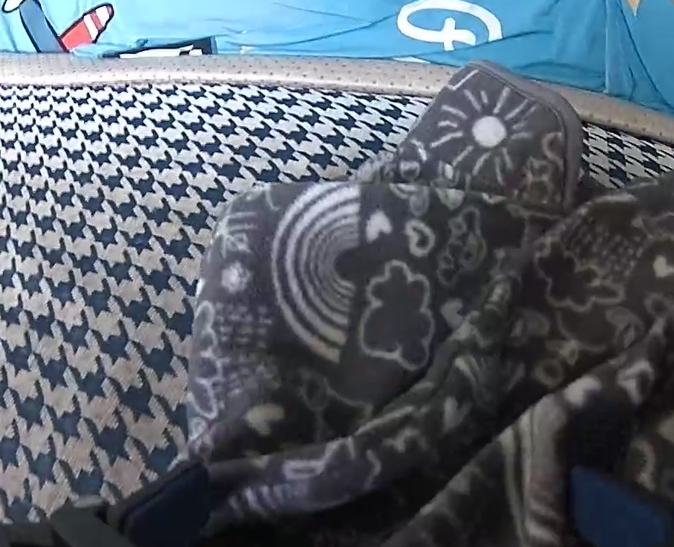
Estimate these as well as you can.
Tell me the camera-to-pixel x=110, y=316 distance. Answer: 26.2 centimetres.
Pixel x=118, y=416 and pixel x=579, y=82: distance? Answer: 37.3 centimetres.
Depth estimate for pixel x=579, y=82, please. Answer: 37.7 centimetres.
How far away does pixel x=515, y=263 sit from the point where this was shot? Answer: 21.1 centimetres.
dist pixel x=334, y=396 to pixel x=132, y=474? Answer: 8.8 centimetres.
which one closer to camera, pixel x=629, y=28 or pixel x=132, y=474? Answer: Pixel x=132, y=474.
